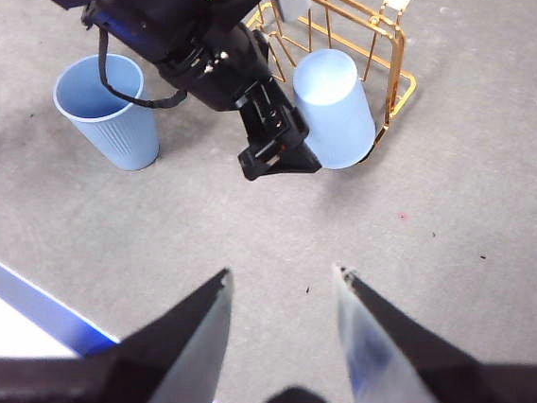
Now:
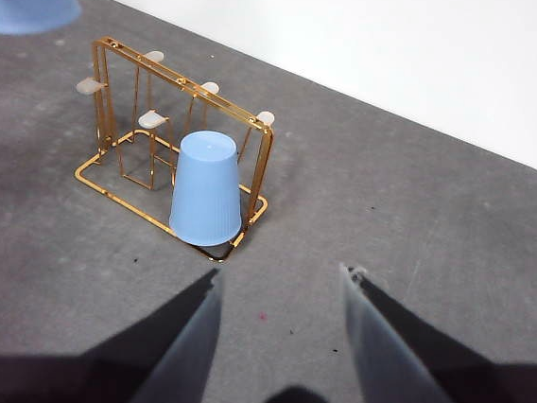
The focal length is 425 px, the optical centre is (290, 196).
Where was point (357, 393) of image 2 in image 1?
[505, 302]
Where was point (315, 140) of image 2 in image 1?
[476, 15]
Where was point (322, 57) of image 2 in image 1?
out of view
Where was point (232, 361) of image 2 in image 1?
[370, 257]
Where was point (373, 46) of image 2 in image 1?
out of view
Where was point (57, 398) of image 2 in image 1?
on the gripper
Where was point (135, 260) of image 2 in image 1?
hidden
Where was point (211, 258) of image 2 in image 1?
hidden
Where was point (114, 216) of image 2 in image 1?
hidden
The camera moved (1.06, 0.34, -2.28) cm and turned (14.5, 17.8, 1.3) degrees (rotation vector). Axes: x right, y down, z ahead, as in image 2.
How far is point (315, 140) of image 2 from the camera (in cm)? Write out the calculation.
Same point in image 1: (476, 15)
Lens distortion: small
With the camera's turn undone = (476, 15) rotated by (-14.5, -17.8, -1.3) degrees = (323, 139)
Parallax in x = 323 - 315 = 8 px, too small to triangulate
Depth ≈ 72.3 cm
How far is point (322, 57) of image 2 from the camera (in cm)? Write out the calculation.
Same point in image 1: out of view, so can't triangulate
Depth ≈ 82.0 cm
